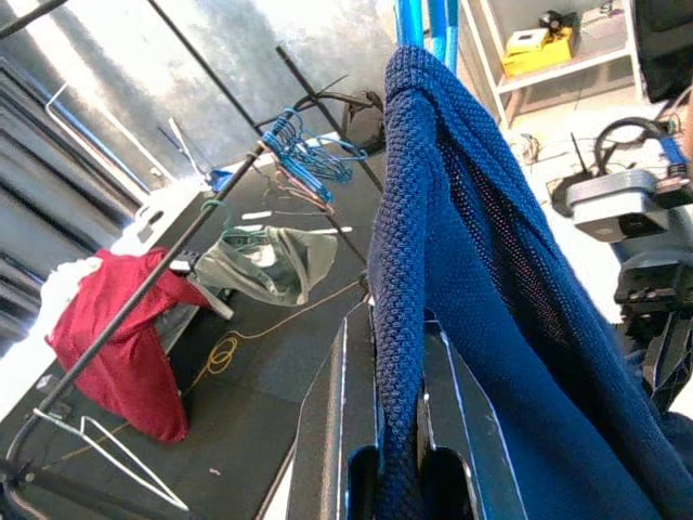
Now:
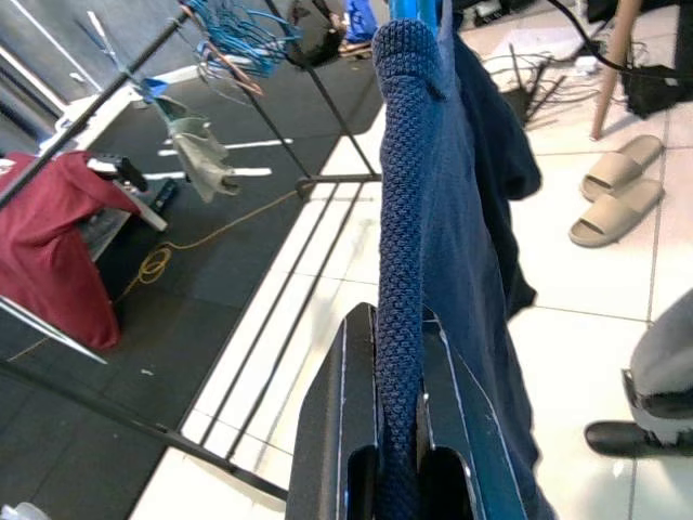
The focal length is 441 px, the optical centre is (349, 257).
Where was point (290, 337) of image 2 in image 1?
hidden
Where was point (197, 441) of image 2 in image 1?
out of view
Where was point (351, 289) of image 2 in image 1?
hidden
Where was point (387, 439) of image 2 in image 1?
on the gripper
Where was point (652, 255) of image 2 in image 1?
out of view
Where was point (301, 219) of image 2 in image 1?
hidden
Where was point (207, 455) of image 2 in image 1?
out of view
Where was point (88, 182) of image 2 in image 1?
[164, 280]
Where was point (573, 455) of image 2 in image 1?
out of view
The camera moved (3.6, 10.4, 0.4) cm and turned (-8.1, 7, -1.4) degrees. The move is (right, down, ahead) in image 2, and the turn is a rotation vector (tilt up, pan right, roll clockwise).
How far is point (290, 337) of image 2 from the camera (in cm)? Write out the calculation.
In image 1: hidden, so can't triangulate
Depth ~ 127.6 cm
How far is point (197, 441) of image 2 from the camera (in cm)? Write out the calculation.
In image 1: out of view, so can't triangulate
Depth ~ 118.9 cm
